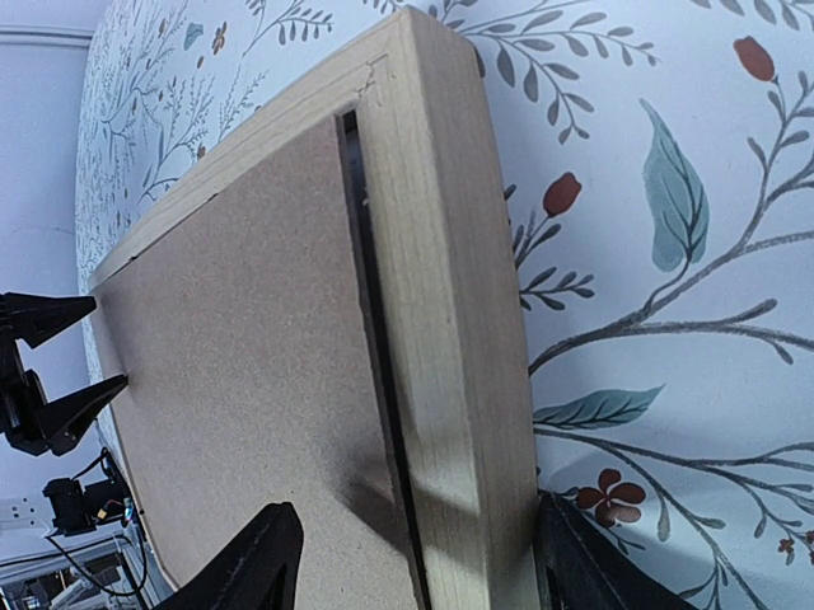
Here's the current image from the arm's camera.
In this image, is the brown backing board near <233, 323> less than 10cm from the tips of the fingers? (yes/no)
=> yes
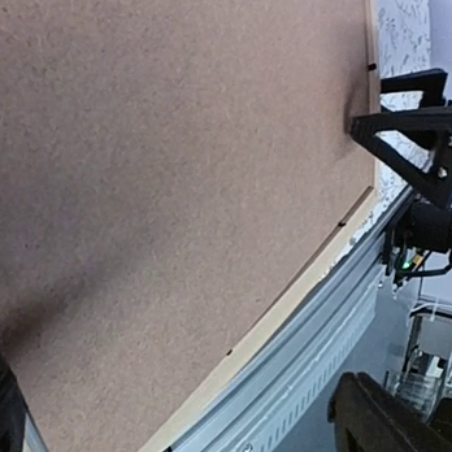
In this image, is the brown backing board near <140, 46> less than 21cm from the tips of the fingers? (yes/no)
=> yes
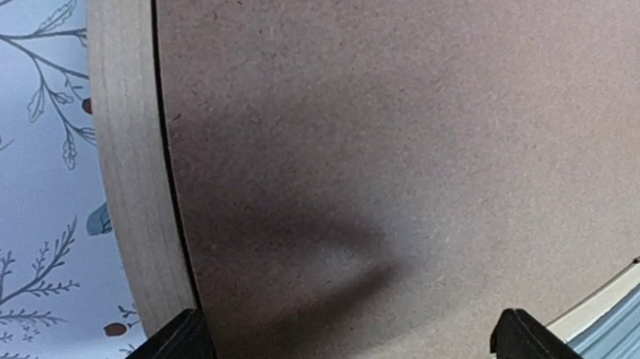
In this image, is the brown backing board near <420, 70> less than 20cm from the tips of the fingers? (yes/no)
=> yes
